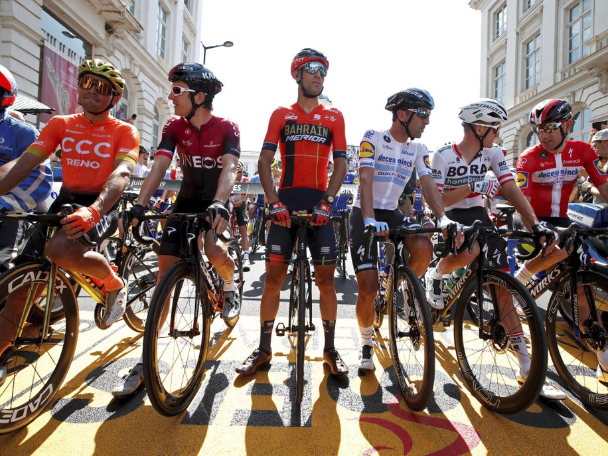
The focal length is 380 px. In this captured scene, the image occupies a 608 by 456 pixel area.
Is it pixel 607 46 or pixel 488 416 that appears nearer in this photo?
pixel 488 416

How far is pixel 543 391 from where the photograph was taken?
270 centimetres

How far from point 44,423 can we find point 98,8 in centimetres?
1939

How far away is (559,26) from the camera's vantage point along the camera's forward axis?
2251 cm

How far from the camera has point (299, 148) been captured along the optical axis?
3.41 meters

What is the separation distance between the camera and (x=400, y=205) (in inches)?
275

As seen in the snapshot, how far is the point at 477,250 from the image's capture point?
3.45m

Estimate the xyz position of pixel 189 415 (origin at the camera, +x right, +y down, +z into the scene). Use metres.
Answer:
(-0.76, 1.24, 2.55)

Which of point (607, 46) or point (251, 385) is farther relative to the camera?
point (607, 46)

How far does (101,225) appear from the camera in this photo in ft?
10.1

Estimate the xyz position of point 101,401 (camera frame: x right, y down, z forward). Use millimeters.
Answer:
(-1406, 1208, 2704)

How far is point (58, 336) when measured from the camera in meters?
3.78

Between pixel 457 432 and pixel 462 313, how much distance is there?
2.71 feet

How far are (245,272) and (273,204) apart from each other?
510 cm

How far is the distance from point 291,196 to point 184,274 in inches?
47.1

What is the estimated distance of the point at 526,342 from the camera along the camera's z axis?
280 cm

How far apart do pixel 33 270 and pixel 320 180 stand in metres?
2.23

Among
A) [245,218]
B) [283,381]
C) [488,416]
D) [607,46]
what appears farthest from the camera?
[607,46]

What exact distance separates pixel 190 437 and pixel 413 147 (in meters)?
3.00

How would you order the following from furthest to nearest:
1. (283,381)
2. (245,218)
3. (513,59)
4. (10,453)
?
1. (513,59)
2. (245,218)
3. (283,381)
4. (10,453)

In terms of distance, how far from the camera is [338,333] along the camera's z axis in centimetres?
427

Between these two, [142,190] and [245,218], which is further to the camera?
[245,218]

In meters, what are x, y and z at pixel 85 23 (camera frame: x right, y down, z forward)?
(-9.06, -8.51, 16.17)
